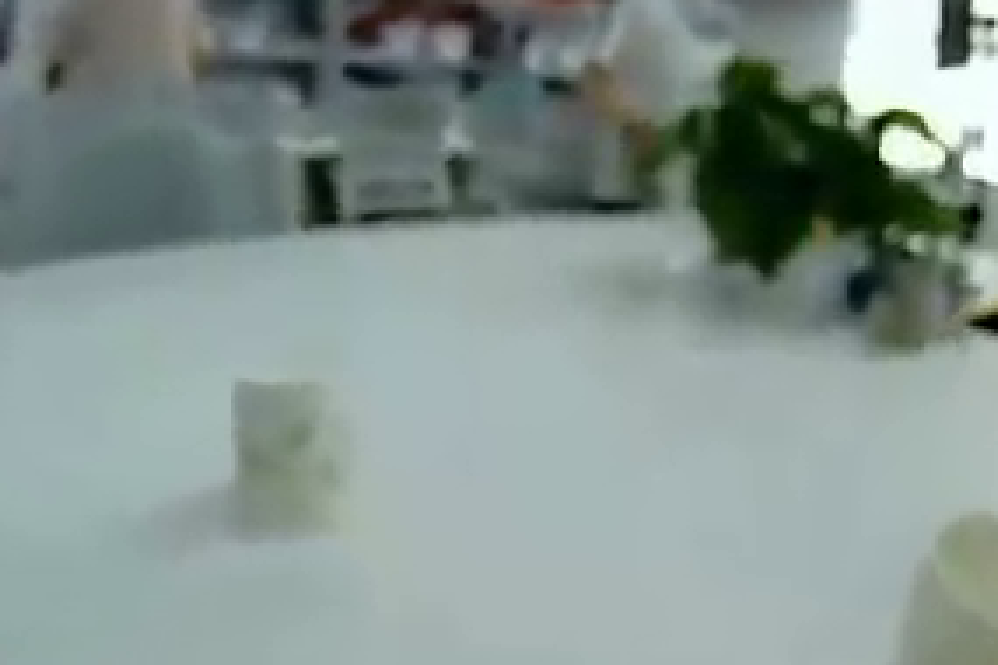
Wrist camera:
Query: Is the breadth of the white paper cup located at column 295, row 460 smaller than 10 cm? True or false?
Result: True
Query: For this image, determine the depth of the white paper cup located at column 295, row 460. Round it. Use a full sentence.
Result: The distance between the lens and the white paper cup located at column 295, row 460 is 37 cm.
